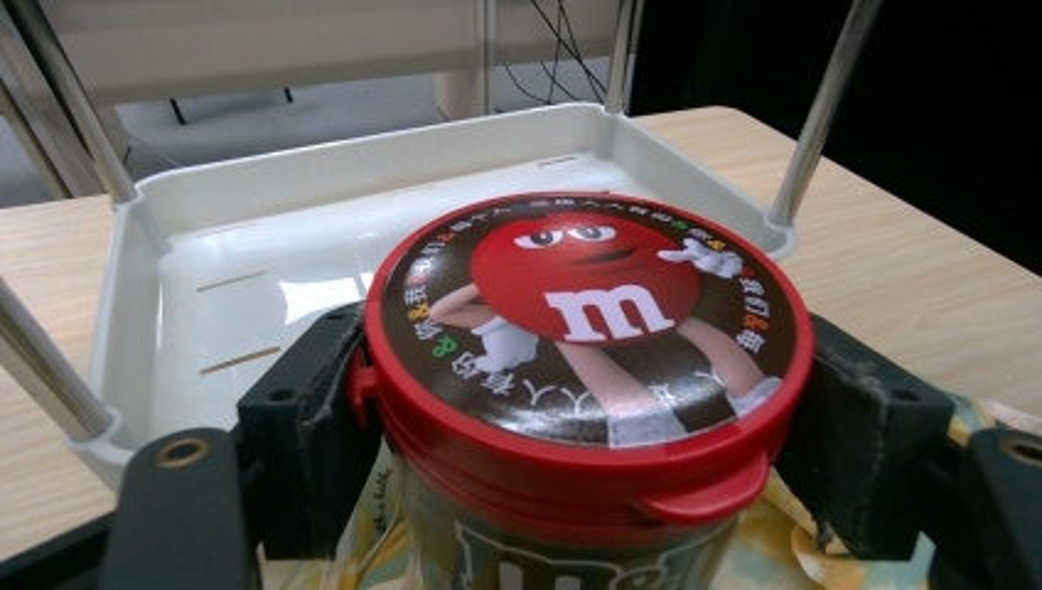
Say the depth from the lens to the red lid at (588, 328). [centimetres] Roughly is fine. The depth is 7 centimetres.
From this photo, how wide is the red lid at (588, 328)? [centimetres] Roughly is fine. 6 centimetres wide.
